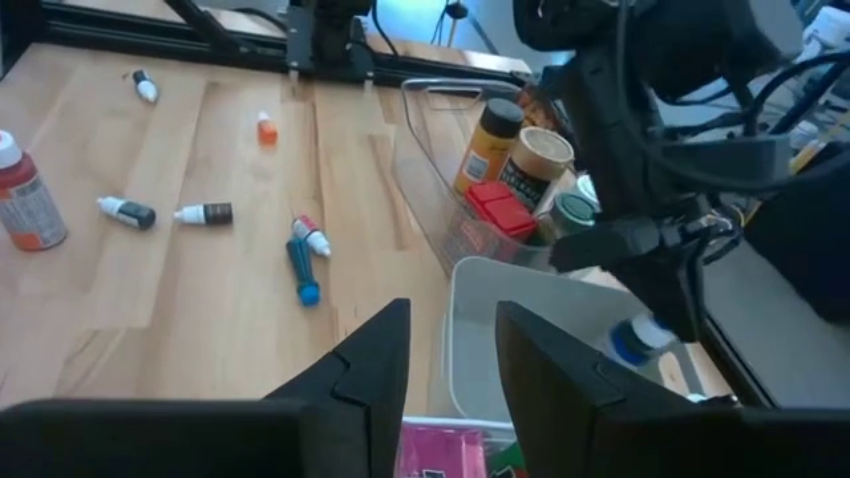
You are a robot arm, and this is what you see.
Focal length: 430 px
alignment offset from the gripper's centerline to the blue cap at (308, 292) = Left: 10.6 centimetres, down: 11.2 centimetres.
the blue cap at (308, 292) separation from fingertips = 27.5 centimetres.
